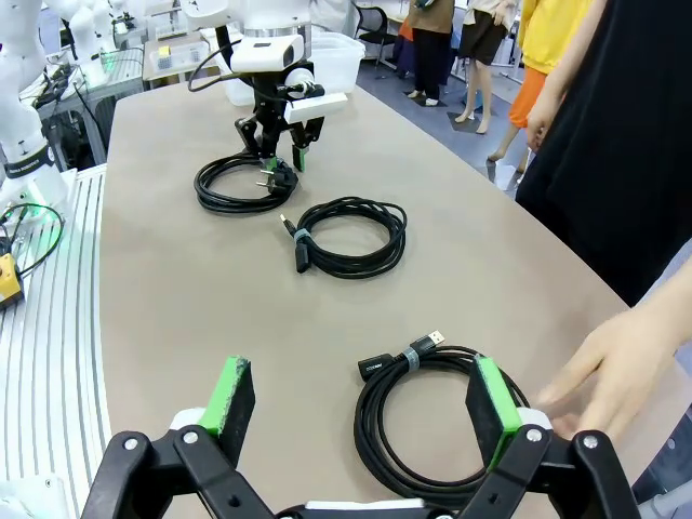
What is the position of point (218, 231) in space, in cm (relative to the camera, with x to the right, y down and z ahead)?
(-16.7, -4.9, 48.6)

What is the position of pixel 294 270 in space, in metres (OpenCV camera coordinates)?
(-0.061, 0.001, 0.443)

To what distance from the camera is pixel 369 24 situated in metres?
3.208

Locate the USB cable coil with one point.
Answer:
(437, 416)

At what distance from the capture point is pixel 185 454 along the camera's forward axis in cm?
8.1

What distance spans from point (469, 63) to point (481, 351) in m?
3.035

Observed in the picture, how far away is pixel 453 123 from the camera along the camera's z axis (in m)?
3.007

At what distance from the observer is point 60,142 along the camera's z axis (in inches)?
70.70

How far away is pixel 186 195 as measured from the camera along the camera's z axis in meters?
0.542

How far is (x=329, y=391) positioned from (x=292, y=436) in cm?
5.4

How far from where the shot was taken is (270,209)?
523 mm

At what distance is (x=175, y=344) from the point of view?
1.186 ft

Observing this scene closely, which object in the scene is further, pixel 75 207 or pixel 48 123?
pixel 48 123

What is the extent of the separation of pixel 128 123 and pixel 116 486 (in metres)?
0.888

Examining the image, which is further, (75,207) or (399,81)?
(399,81)

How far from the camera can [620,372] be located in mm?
250

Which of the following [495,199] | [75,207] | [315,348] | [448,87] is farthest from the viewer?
[448,87]

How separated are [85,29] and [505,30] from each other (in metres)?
2.638
